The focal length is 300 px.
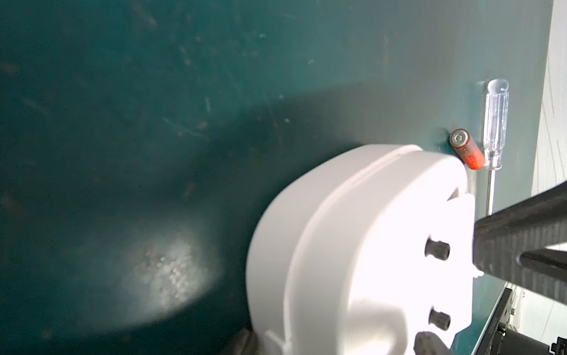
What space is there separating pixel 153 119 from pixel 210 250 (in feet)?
0.110

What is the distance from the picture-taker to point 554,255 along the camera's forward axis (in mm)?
98

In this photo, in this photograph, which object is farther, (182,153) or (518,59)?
(518,59)

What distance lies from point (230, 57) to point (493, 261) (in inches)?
4.41

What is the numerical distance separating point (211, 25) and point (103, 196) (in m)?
0.043

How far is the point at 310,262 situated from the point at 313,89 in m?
0.053

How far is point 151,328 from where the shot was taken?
7.8 centimetres

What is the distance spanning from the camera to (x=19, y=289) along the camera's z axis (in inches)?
2.45

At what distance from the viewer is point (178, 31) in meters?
0.072

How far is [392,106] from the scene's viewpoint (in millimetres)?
134

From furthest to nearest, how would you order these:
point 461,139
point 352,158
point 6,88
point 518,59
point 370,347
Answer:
point 518,59
point 461,139
point 352,158
point 370,347
point 6,88

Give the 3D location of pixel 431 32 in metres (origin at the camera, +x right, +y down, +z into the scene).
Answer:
(0.079, -0.073, 0.150)

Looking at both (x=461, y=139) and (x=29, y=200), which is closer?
(x=29, y=200)

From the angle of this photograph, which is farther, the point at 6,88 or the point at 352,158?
the point at 352,158

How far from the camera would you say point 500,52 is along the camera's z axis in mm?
244

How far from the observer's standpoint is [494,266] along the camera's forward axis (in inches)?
4.09

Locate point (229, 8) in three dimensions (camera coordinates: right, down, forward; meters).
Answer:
(-0.013, -0.039, 0.078)

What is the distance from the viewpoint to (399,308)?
0.088 m

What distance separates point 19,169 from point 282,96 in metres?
0.059

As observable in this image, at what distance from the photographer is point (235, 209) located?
88 mm

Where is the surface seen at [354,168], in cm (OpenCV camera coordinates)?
(2.3, -0.3, 9.3)

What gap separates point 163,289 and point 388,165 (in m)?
0.069

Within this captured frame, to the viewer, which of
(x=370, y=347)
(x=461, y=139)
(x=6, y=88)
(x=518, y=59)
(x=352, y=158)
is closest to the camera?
(x=6, y=88)
